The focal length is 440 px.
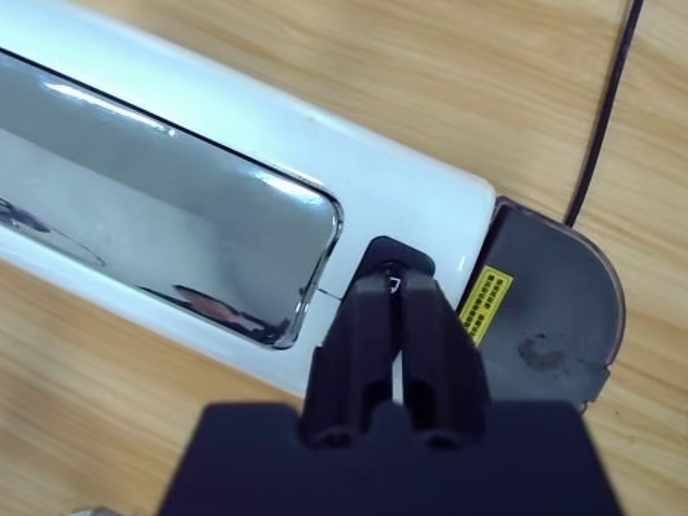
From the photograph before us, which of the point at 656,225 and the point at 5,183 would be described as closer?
the point at 5,183

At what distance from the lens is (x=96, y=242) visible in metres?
0.142

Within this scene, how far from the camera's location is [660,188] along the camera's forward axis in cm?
30.6

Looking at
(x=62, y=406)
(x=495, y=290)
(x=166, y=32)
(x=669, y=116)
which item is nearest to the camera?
(x=495, y=290)

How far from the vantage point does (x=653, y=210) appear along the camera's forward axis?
308mm

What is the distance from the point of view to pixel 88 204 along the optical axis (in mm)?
139

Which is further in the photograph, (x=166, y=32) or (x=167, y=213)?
(x=166, y=32)

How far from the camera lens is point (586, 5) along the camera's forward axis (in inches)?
12.25

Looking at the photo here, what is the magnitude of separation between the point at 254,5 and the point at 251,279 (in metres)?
0.303

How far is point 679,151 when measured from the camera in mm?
303

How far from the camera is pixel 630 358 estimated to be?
31.6cm

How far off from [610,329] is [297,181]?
133 millimetres

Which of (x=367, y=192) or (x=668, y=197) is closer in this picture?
(x=367, y=192)

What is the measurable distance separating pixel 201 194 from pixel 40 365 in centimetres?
38.4

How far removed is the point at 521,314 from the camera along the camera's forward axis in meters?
0.169

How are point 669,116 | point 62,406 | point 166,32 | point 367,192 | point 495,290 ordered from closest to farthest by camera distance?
1. point 367,192
2. point 495,290
3. point 669,116
4. point 166,32
5. point 62,406

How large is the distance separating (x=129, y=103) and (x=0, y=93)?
3.9 centimetres

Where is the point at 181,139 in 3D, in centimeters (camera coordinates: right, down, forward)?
(-4.7, -3.4, 13.5)

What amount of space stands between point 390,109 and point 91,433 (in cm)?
38.8

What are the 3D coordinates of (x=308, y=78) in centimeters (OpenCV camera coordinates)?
(-2.6, -13.7, 35.3)

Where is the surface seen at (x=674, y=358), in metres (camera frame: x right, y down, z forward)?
(0.257, 0.077, 0.310)

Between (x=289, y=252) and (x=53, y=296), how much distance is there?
36.8 cm

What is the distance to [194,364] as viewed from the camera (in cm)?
38.6
